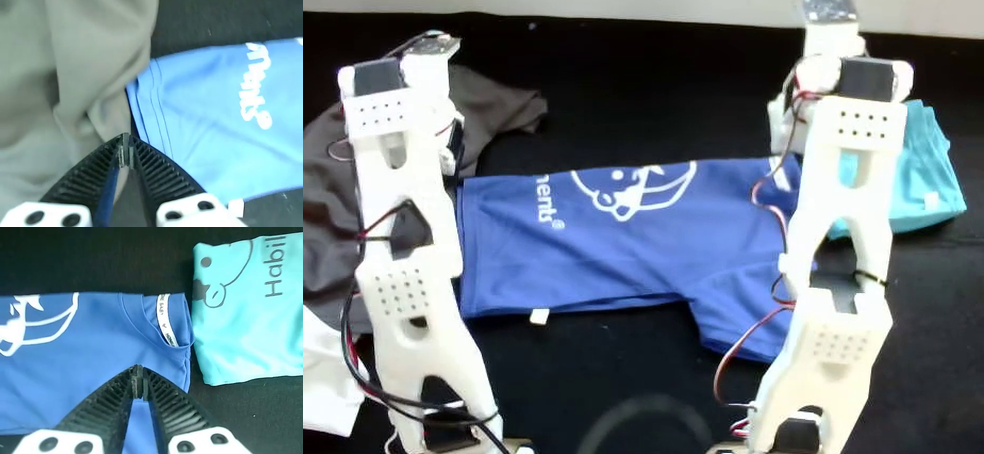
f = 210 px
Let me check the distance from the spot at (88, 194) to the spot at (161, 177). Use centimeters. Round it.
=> 3
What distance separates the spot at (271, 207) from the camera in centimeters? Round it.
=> 23
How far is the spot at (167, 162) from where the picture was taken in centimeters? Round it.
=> 11
